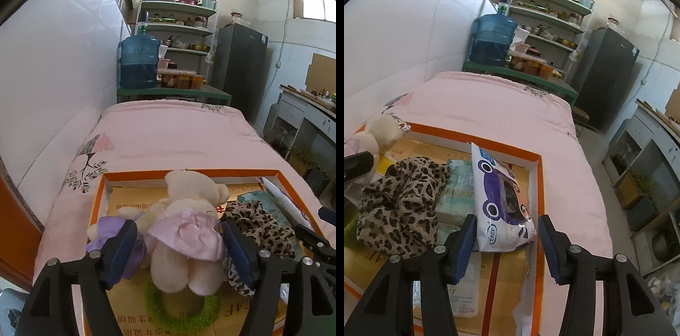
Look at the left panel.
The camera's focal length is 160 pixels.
more distant: the cream teddy bear near (193, 204) or the pink bed near (171, 134): The pink bed.
camera depth of the surface at (172, 268): 7.8 cm.
proximity winner the shallow orange-rimmed box near (234, 174) vs the surface at (221, 83): The shallow orange-rimmed box near (234, 174).
the surface at (172, 268) ↔ the pink bed near (171, 134) distance: 33.3 cm.
distance from camera to the surface at (97, 134): 38.7 cm.
camera depth of the surface at (130, 288): 11.8 cm.
